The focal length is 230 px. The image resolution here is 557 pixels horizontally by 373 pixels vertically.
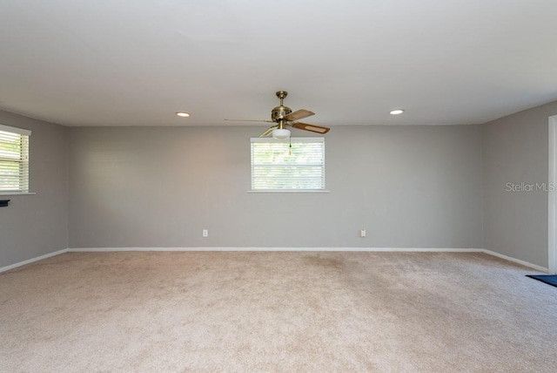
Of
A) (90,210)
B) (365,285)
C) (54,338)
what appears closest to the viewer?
(54,338)

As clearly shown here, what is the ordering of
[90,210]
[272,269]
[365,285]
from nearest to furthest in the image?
1. [365,285]
2. [272,269]
3. [90,210]

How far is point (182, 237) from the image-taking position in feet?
14.2

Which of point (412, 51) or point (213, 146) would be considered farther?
point (213, 146)

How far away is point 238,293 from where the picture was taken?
262 cm

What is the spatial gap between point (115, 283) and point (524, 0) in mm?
4459

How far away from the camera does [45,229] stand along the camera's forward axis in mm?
3963

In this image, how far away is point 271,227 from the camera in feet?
14.2

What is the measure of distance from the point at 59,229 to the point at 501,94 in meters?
7.14

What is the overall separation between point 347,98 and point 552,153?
294cm

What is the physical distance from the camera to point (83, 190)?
14.2 feet

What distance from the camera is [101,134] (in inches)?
171

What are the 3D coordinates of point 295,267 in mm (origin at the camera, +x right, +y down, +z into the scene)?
(253, 1199, 3436)

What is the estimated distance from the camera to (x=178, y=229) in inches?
171

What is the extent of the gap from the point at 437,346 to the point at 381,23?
2391 millimetres

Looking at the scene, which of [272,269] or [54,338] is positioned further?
[272,269]

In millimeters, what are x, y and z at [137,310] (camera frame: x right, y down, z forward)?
(-1385, 1215, 2260)

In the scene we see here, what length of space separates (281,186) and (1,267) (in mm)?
4355

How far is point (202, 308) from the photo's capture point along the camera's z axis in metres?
2.29

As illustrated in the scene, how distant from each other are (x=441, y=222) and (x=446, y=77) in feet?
9.50

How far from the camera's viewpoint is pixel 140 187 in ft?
14.2

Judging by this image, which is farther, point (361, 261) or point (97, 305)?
point (361, 261)

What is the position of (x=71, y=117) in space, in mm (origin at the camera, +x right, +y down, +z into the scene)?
(-3319, -1111, 3705)
